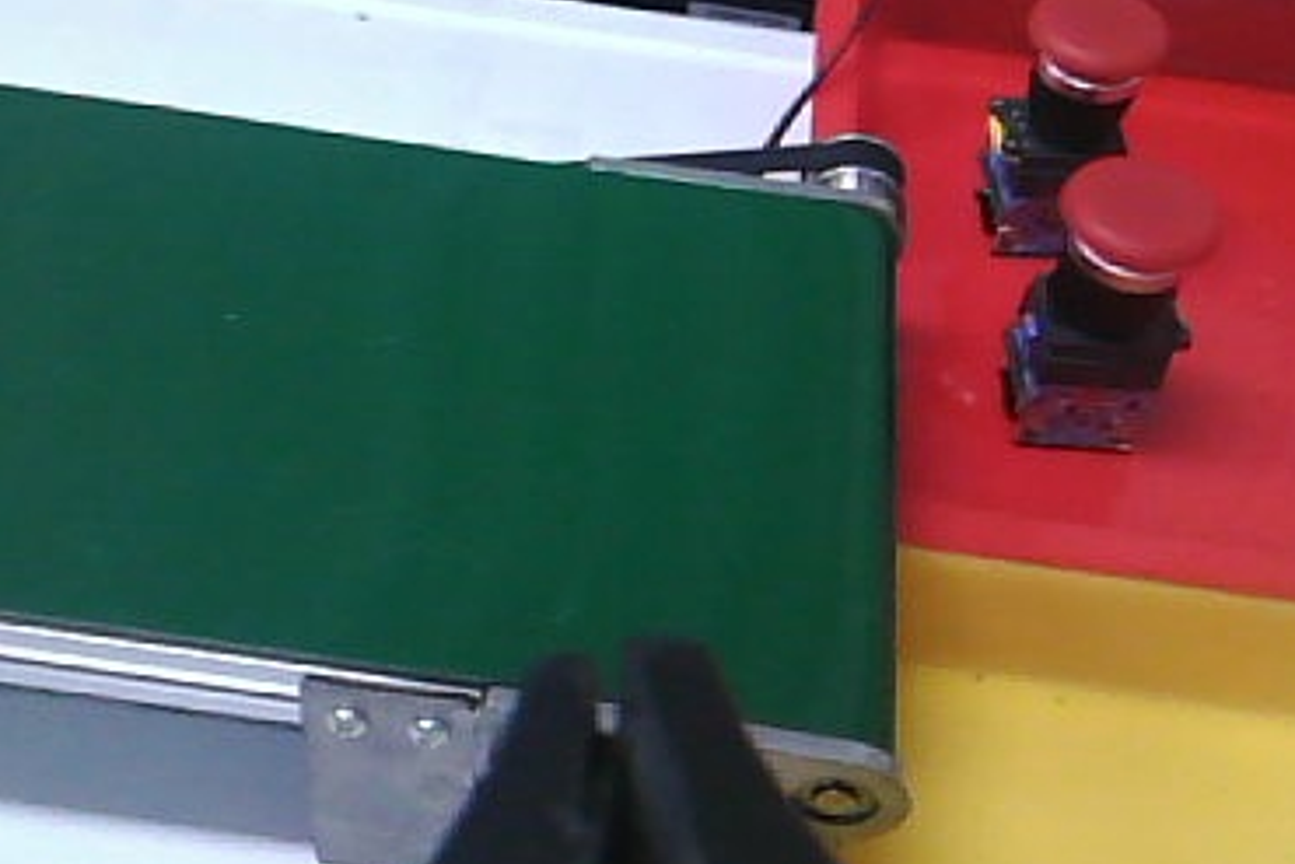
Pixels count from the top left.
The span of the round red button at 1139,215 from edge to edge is 0.036 m.
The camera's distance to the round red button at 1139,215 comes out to 0.414 m.
